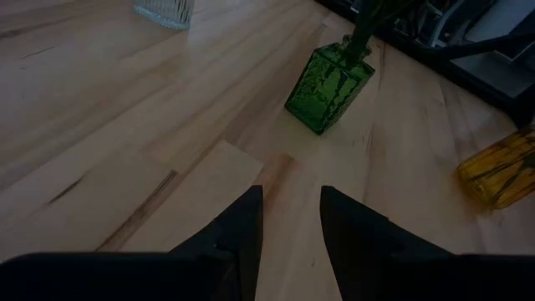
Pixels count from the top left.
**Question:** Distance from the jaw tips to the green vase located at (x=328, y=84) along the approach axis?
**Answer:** Approx. 169 mm.

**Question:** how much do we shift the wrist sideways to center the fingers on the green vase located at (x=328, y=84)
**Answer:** 45 mm right, approximately.

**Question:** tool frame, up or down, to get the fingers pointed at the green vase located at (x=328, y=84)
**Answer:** You'd move up.

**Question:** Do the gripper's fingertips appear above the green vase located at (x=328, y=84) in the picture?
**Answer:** No.

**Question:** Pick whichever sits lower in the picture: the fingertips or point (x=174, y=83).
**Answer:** In the picture, the fingertips appear lower than point (x=174, y=83).

